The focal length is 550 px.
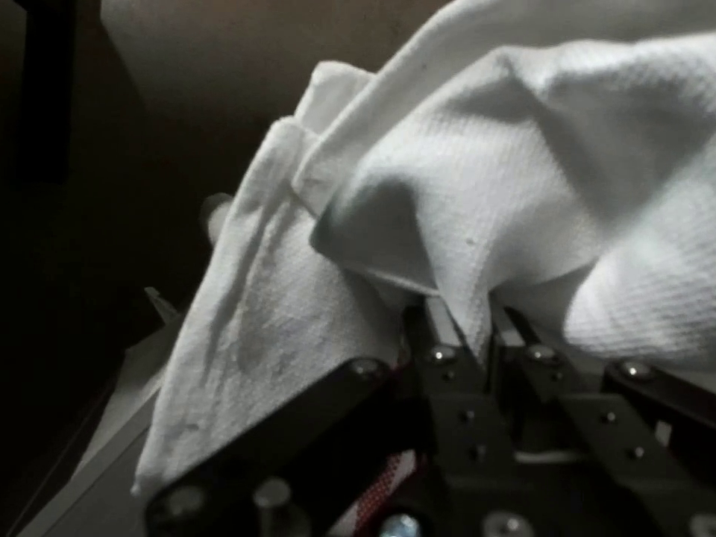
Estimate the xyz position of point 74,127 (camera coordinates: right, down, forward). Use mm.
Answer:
(-498, -248, 962)

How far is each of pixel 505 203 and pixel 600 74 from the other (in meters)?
0.04

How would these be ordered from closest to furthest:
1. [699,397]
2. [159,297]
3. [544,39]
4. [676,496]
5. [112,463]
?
[676,496], [699,397], [544,39], [112,463], [159,297]

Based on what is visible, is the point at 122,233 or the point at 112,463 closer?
the point at 112,463

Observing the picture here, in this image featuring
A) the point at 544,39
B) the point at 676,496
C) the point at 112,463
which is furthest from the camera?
the point at 112,463

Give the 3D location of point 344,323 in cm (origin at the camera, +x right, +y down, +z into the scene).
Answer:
(-0.4, 1.7, 17.2)

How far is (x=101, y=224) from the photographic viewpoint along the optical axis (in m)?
0.99

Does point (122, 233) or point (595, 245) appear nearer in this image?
point (595, 245)

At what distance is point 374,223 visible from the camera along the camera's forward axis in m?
0.15

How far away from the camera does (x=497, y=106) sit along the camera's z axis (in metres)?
0.14

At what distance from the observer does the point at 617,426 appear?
0.10 metres

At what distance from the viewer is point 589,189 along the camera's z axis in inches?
5.69

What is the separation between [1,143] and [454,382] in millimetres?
1069

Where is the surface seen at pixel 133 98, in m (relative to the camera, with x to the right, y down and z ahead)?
(-0.399, -0.302, 0.971)

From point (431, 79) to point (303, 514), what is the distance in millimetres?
112

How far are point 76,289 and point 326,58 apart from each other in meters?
0.62

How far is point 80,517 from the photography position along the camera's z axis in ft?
0.54

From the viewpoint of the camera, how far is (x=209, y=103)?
0.99 m

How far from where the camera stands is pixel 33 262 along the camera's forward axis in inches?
38.33

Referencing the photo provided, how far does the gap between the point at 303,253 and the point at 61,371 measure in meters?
1.00

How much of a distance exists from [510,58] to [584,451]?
9.3 centimetres

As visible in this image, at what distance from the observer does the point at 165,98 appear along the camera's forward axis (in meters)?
0.98
